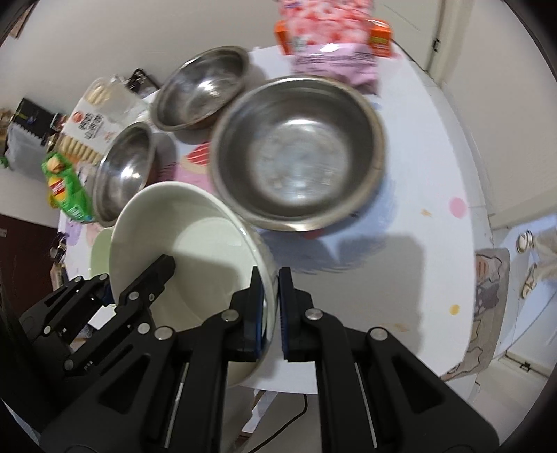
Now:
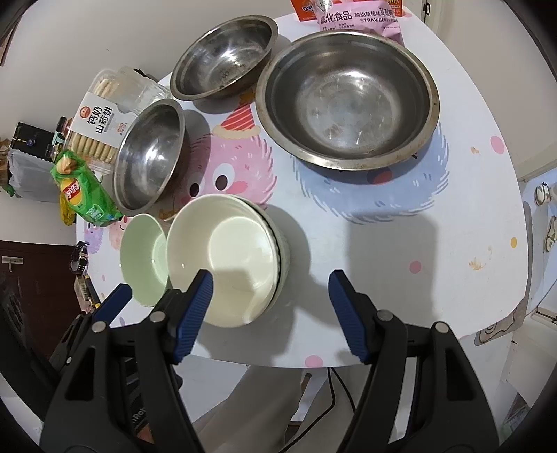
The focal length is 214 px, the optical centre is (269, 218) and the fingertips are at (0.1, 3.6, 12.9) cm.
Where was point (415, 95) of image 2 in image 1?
[367, 153]
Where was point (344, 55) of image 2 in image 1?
[306, 102]
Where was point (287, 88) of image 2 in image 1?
[241, 135]
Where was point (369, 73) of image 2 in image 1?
[328, 123]
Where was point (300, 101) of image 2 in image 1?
[253, 147]
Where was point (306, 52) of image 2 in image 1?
[265, 99]
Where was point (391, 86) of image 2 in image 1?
[347, 139]
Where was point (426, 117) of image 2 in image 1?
[363, 180]
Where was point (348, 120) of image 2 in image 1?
[296, 170]
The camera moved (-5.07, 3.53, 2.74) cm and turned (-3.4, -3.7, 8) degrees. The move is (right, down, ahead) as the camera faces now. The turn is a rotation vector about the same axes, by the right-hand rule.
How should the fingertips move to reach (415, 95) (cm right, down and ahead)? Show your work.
In image 1: (367, 153)
Lens distortion: too large to triangulate
Depth by eye ~ 14.9 cm
Right of the camera ~ 14.6 cm
Down from the camera ~ -12.2 cm
Offset = (right, down, depth) - fingertips = (14.6, -12.2, 14.9) - (0.1, 3.6, 12.9) = (14.5, -15.8, 2.0) cm
If I closed now, would that point be between the fingertips? no
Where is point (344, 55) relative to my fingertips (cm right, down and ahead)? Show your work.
In image 1: (306, 102)
Lens distortion: too large to triangulate
Depth by eye ~ 18.7 cm
Right of the camera ~ 8.9 cm
Down from the camera ~ -19.2 cm
Offset = (right, down, depth) - fingertips = (8.9, -19.2, 18.7) - (0.1, 3.6, 12.9) = (8.8, -22.8, 5.8) cm
If I closed now, would that point be between the fingertips? no
